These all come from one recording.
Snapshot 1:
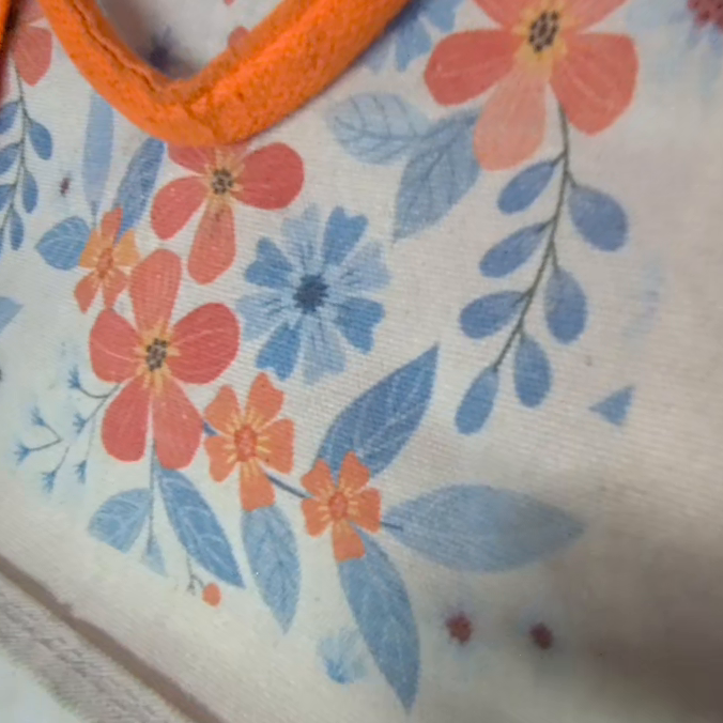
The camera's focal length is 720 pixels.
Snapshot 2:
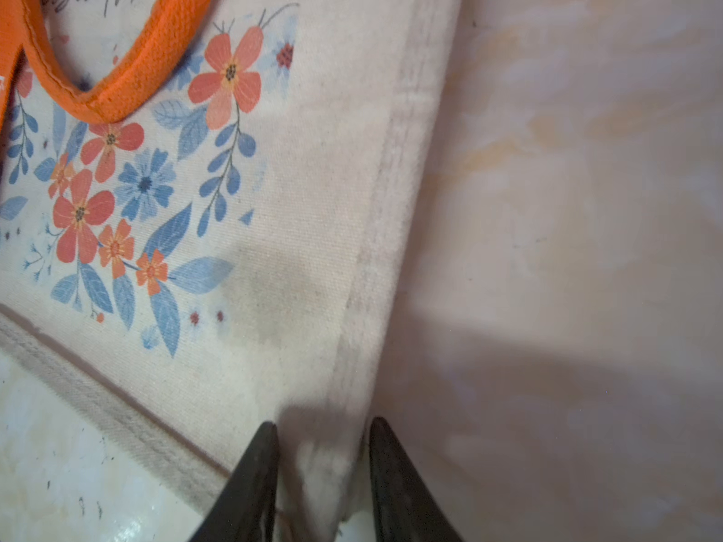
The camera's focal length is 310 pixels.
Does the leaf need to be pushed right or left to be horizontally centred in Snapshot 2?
right
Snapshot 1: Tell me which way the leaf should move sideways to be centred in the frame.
left
